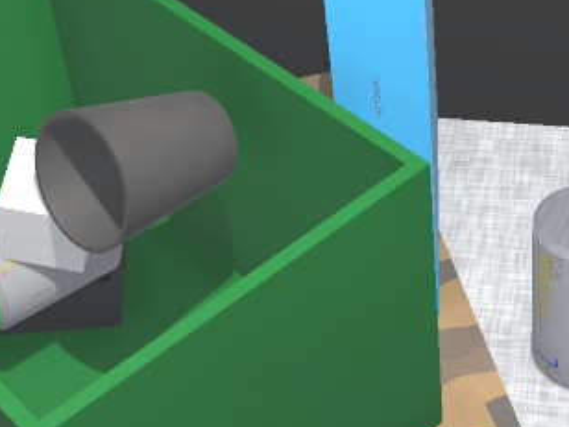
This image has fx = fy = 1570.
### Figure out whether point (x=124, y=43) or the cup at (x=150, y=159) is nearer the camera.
cup at (x=150, y=159)

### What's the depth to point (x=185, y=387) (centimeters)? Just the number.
79.4

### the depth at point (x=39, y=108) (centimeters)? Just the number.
114.9

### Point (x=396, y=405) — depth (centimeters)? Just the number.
94.7

